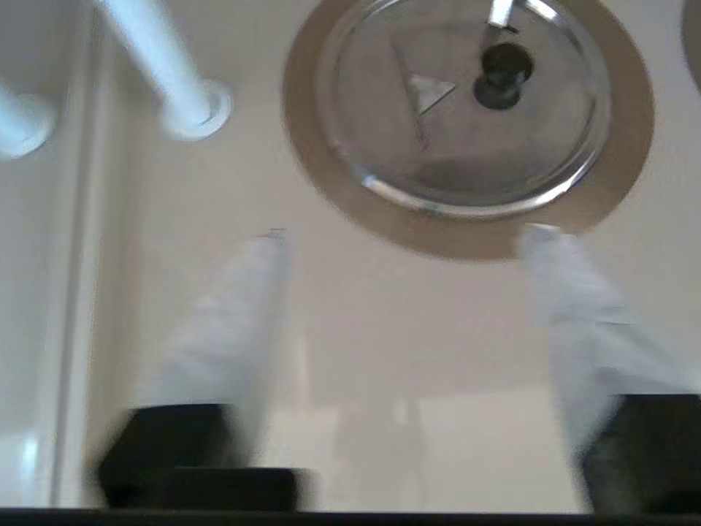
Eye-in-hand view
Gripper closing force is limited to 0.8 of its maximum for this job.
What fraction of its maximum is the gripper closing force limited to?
The gripper closing force is limited to 0.8 of its maximum.
From where this photo was taken, how far away is the flange at column 464, row 237 (cm)? Just the number.
35.7
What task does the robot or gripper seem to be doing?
It seems to be reaching for or placing a round metal lid.
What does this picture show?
Two pale gripper fingers reach over a shiny cream surface toward a round metal lid with a dark knob, with white posts at the upper left.
